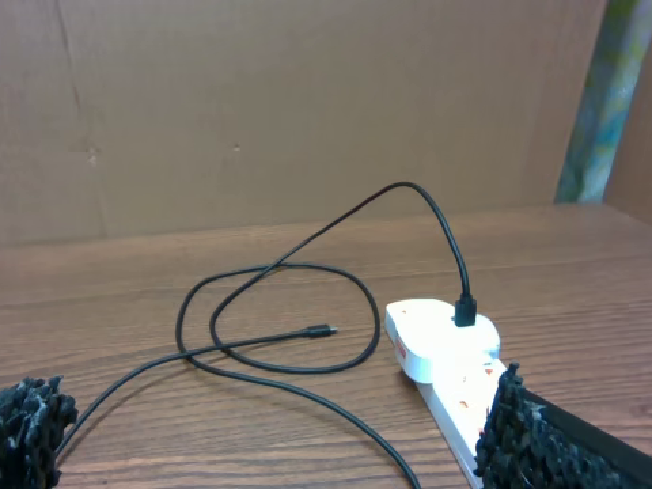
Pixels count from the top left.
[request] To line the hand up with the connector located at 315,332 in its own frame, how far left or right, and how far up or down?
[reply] Right: 1.3 inches; down: 6.6 inches.
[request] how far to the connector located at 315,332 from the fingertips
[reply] Roughly 12.2 inches.
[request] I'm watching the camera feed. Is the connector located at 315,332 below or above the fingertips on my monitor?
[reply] Above.
